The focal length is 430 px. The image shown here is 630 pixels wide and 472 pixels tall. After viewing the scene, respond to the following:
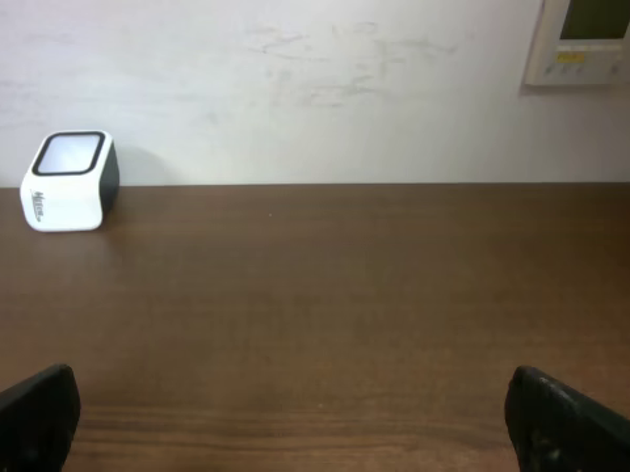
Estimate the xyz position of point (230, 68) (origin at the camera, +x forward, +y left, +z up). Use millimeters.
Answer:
(549, 111, 219)

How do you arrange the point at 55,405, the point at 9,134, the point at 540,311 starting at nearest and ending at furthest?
1. the point at 55,405
2. the point at 540,311
3. the point at 9,134

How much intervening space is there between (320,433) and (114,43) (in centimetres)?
51.6

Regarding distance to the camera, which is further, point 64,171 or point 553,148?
point 553,148

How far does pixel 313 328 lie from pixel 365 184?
328 millimetres

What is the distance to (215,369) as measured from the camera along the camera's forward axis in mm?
319

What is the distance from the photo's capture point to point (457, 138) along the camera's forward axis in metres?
0.622

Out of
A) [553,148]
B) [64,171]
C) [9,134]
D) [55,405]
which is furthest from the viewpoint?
[553,148]

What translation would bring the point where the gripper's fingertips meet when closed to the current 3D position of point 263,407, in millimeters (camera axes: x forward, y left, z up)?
(197, 29, -84)

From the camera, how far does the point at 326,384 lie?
0.312 m

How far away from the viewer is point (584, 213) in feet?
1.908

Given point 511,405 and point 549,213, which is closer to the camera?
point 511,405

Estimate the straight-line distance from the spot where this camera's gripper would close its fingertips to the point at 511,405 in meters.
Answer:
0.050

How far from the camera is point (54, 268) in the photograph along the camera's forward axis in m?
0.424

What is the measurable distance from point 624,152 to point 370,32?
1.388 ft

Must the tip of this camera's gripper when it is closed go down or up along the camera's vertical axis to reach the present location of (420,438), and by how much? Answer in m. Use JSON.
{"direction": "down", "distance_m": 0.096}

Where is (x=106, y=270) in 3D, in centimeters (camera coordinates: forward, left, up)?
(42.5, 21.5, -3.6)

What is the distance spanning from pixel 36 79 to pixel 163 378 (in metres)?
0.463

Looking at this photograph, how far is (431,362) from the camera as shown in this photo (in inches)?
13.20

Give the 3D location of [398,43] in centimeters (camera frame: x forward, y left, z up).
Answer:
(55.2, -10.6, 24.7)

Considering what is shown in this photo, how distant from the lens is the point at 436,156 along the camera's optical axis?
63.3 centimetres

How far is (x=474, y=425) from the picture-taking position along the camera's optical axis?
288 mm

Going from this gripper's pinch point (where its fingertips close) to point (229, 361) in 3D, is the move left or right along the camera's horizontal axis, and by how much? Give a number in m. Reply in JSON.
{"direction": "left", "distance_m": 0.060}

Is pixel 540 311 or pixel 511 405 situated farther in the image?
pixel 540 311

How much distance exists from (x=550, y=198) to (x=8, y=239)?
704 mm

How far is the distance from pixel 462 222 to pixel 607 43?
299 mm

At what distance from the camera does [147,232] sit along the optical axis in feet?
1.629
